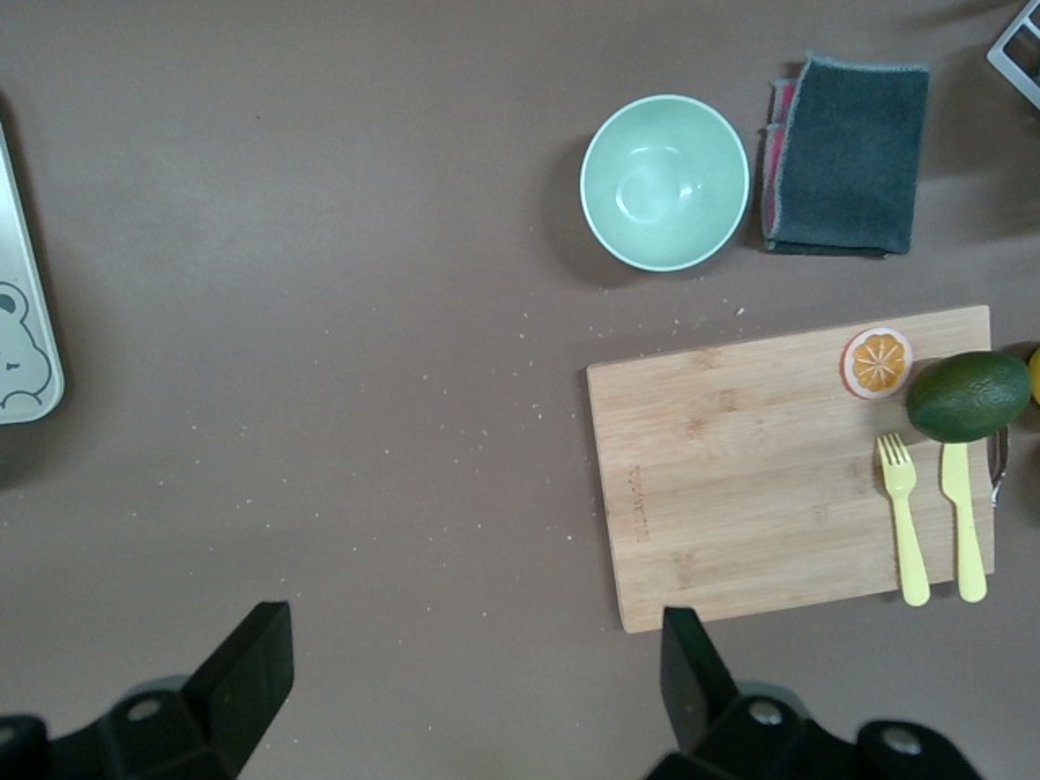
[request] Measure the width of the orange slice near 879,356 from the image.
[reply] Approximately 5.6 cm.
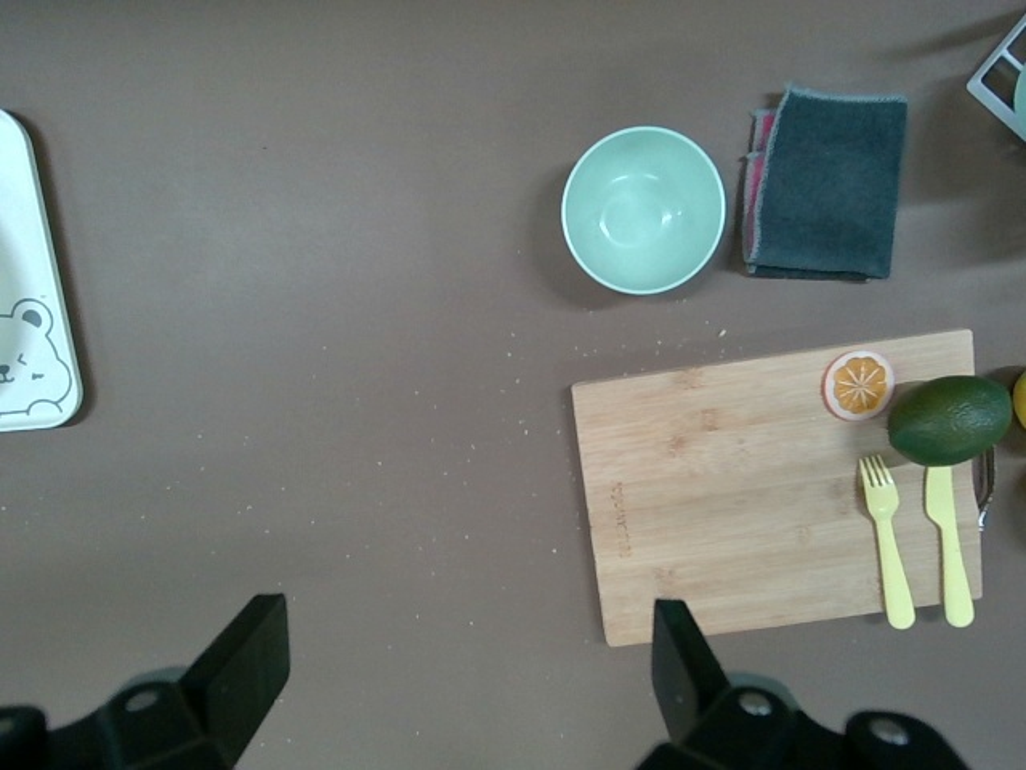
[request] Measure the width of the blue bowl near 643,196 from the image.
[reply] Approximately 11.8 cm.
